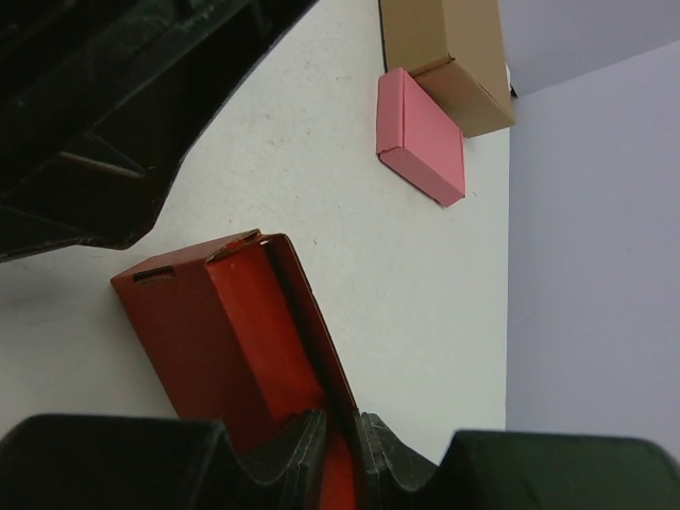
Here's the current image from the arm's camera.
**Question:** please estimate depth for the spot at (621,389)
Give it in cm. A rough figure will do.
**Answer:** about 49 centimetres

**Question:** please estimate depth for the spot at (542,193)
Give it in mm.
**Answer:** about 641 millimetres

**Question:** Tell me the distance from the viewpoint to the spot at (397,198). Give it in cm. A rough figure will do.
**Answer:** about 37 centimetres

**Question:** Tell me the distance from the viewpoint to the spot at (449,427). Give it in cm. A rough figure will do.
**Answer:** about 38 centimetres

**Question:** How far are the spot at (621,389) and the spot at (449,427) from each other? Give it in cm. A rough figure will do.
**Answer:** about 26 centimetres

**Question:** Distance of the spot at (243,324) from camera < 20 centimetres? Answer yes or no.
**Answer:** yes

